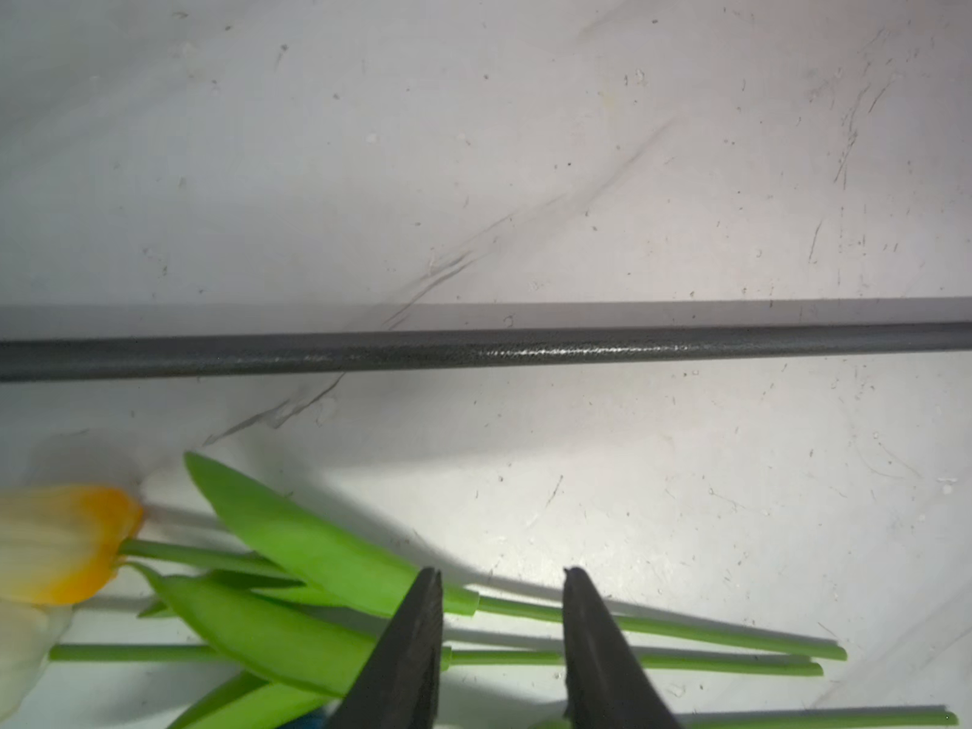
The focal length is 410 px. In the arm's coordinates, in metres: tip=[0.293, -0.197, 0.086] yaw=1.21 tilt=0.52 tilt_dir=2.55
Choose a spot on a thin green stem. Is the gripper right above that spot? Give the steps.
Thin green stem: at (69, 651)
Spot straight below the gripper: (486, 501)
Gap right in the picture ~ -0.147 m
Gap up in the picture ~ -0.043 m
Picture right, in the arm's axes = (cos(yaw), sin(yaw)) = (cos(1.21), sin(1.21)) = (0.353, 0.936)
Picture up, in the arm's axes = (-sin(yaw), cos(yaw)) = (-0.936, 0.353)
Move = gap right * picture right + gap up * picture up = -0.147 * (0.353, 0.936) + (-0.043) * (-0.936, 0.353) = (-0.012, -0.153) m
Target = tip + move = (0.293, -0.197) + (-0.012, -0.153) = (0.281, -0.350) m
Distance to move = sqrt((-0.012)**2 + (-0.153)**2) = 0.153 m
Lined up (within 0.02 m)? 0.153 >= 0.02, so no
